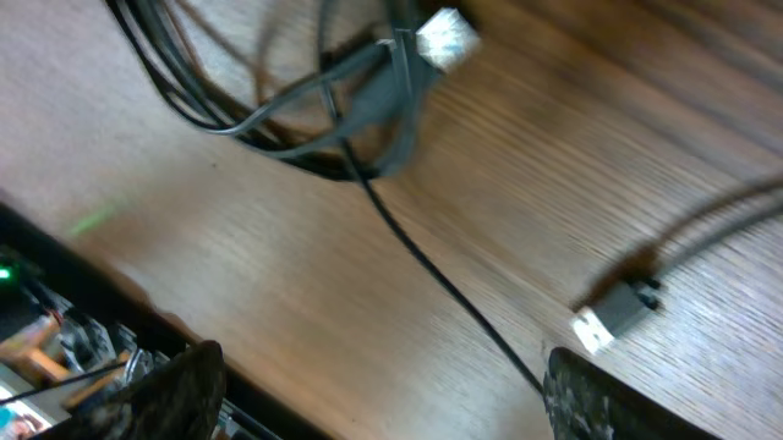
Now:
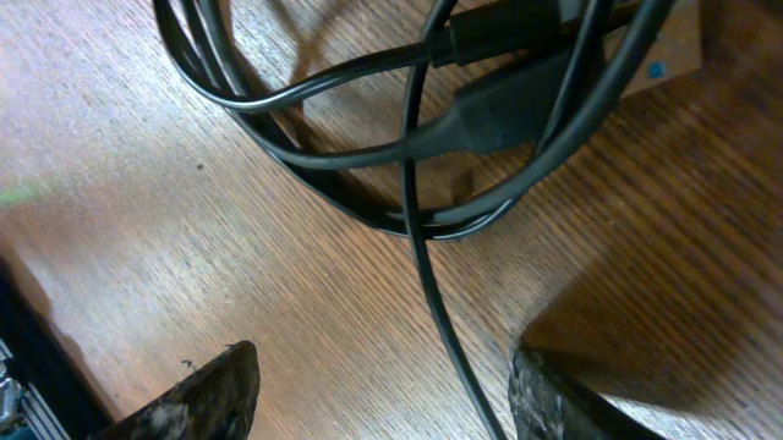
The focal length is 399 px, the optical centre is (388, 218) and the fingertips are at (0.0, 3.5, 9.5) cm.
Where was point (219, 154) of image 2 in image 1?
[225, 153]
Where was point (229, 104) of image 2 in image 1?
[226, 132]
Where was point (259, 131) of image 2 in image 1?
[254, 145]
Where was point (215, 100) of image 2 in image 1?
[216, 133]
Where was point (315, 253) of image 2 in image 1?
[308, 202]
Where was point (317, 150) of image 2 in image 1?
[292, 142]
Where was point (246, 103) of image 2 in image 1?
[236, 127]
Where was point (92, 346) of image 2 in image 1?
[188, 314]
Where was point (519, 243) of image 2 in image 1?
[429, 167]
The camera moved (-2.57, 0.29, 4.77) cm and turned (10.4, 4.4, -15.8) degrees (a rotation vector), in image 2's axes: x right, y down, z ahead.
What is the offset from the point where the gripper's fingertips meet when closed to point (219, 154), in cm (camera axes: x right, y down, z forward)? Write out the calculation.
In image 1: (225, 153)
Lens distortion: small
With the camera's turn undone = (225, 153) rotated by (-10.4, -4.4, 15.8) degrees = (207, 178)
Shift in y = 178 − 154 = 24 px
Pixels from centre = 178 − 218 = -40 px
Depth = (focal length × move down − pixels from centre × move ahead) ÷ shift = (399 × 0.29 − (-40) × 4.77) ÷ 24 = (115.71 − (-190.8)) ÷ 24 = 306.51 ÷ 24 = 12.8 cm
Right of the camera = (x − centre x) × depth ÷ focal length = (219 − 388) × 12.8 ÷ 399 = -5.4 cm
Down from the camera = (y − centre y) × depth ÷ focal length = (154 − 218) × 12.8 ÷ 399 = -2.1 cm
From the fingertips = (right, down, depth) − fingertips = (-5.4, -2.1, 12.8) − (0.0, 3.5, 9.5) = (-5.4, -5.6, 3.3) cm
Between the fingers? no
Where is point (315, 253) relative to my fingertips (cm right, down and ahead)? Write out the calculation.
In image 1: (308, 202)
Lens distortion: small
With the camera's turn undone = (308, 202) rotated by (-10.4, -4.4, 15.8) degrees = (273, 248)
Shift in x = 273 − 315 = -42 px
Pixels from centre = 273 − 388 = -115 px
Depth = (focal length × move right − pixels from centre × move ahead) ÷ shift = (399 × (-2.57) − (-115) × 4.77) ÷ (-42) = (-1025.43 − (-548.55)) ÷ (-42) = -476.88 ÷ (-42) = 11.4 cm
Right of the camera = (x − centre x) × depth ÷ focal length = (315 − 388) × 11.4 ÷ 399 = -2.1 cm
Down from the camera = (y − centre y) × depth ÷ focal length = (253 − 218) × 11.4 ÷ 399 = 1.0 cm
From the fingertips = (right, down, depth) − fingertips = (-2.1, 1.0, 11.4) − (0.0, 3.5, 9.5) = (-2.1, -2.5, 1.9) cm
Between the fingers? no
